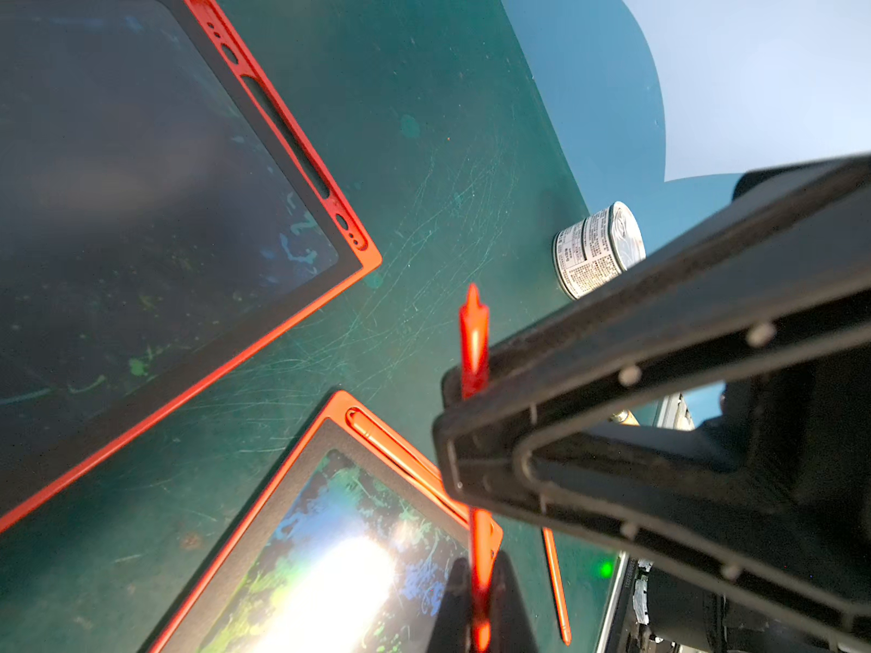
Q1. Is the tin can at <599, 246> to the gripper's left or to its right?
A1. right

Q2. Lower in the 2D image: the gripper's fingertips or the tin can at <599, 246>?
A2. the gripper's fingertips

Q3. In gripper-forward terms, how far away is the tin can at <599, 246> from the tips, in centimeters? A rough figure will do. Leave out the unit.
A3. 26

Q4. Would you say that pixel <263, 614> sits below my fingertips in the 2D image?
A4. yes

